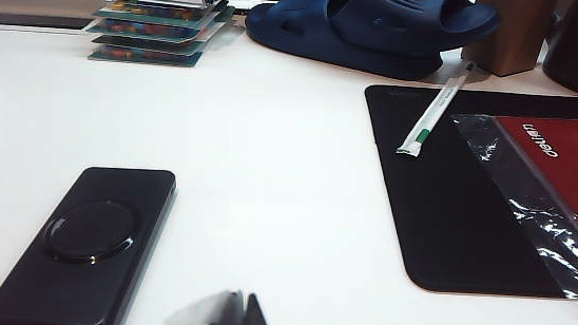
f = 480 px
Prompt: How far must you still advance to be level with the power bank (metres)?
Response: 0.13

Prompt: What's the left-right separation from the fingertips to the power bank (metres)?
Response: left 0.11

